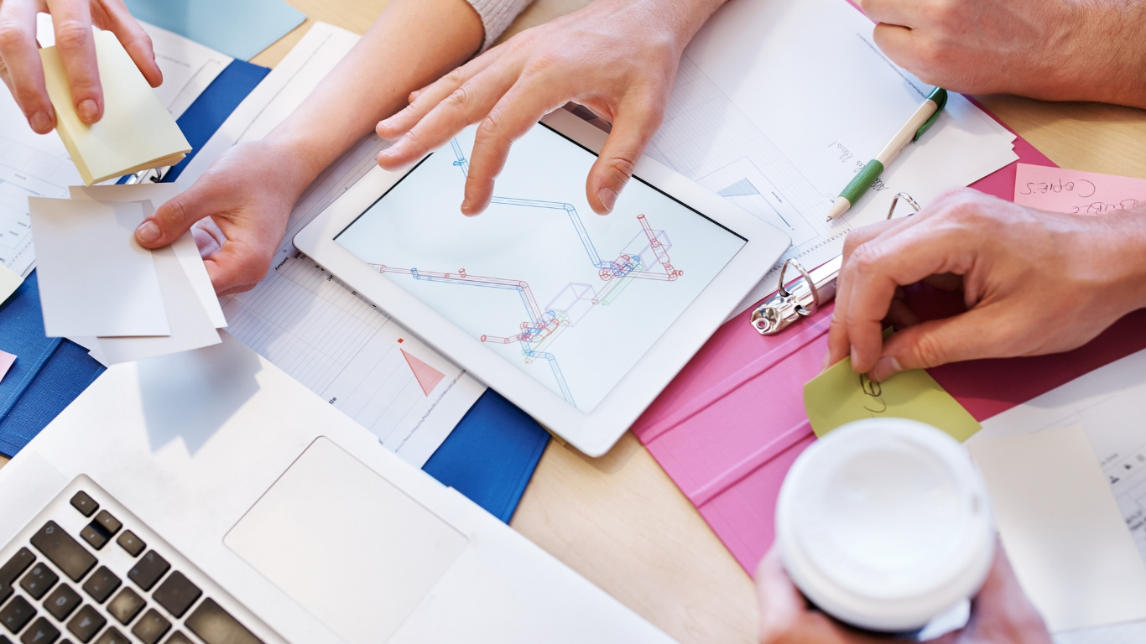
Could you check if the white tablet at (549,272) is closer to the camera than 15 inches? Format: JSON -> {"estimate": false}
Between the yellow sticky note at (883,400) and the pen at (891,152), which is at greater depth? Format: JSON -> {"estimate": "pen"}
How far does the white plastic cup lid at (886,524) lie from the point of view of this shot? In inches, please. Round it. Format: JSON -> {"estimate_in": 13}
If I'm looking through this camera, how far away is the spot at (730,376)? In inches, please. Round it. Format: JSON -> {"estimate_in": 20}
Say how far the yellow sticky note at (883,400) is from the white tablet at (549,272). In inches, please. Round it. Format: JSON -> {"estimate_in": 9}
How far is the pen at (891,152) away from the white paper sheet at (326,305)? In inches, please. Round it. Format: JSON -> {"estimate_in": 16}
How far into the scene is the white paper sheet at (326,305), counting from the camera? In inches, please. Round it. Format: JSON -> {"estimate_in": 21}
Which is more close to camera, the spot at (356,508) or the spot at (700,123)? Format: JSON -> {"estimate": "spot at (356,508)"}
